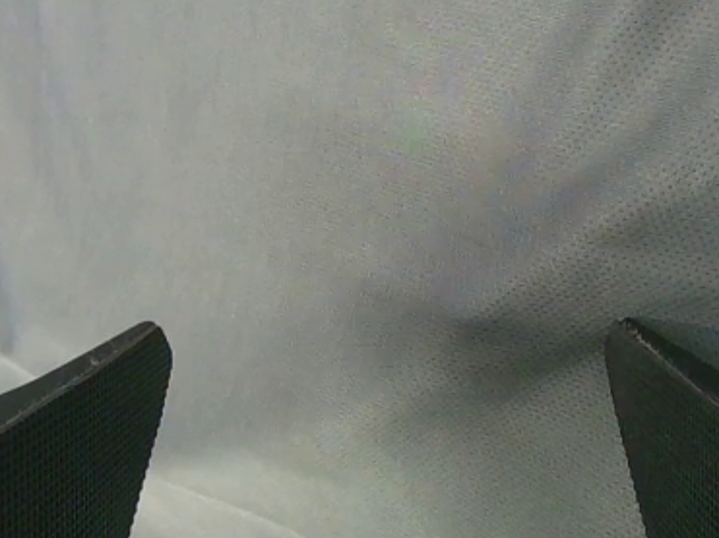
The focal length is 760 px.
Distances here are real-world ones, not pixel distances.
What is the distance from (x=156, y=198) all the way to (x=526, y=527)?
137 millimetres

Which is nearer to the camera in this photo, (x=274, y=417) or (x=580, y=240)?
(x=580, y=240)

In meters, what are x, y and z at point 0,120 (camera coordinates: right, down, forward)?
(-0.124, -0.051, 0.269)

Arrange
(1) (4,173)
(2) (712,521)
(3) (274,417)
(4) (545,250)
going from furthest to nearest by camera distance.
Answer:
1. (1) (4,173)
2. (3) (274,417)
3. (4) (545,250)
4. (2) (712,521)

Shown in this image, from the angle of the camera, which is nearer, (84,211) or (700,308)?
(700,308)

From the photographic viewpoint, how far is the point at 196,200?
21.6 cm

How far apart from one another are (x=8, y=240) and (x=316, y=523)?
156 mm

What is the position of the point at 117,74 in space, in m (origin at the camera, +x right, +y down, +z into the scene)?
(-0.071, -0.057, 0.225)

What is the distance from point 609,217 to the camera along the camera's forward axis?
0.144 m

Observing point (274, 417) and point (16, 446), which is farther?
point (274, 417)

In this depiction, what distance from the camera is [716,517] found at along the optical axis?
0.314 feet

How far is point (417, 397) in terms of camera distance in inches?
7.18

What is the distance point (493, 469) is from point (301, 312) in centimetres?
6.3

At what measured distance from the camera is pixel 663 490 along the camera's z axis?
0.383ft

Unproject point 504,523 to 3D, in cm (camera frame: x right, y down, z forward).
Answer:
(3.3, 5.8, 17.4)

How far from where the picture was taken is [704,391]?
102 mm

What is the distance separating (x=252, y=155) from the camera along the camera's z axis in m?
0.198

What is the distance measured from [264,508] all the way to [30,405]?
0.433 ft

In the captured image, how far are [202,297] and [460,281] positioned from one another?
8.7 centimetres

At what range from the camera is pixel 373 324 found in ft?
0.610

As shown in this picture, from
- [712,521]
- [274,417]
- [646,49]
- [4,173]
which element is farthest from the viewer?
[4,173]

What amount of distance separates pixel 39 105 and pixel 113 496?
16.7cm

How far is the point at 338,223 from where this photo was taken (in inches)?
7.31
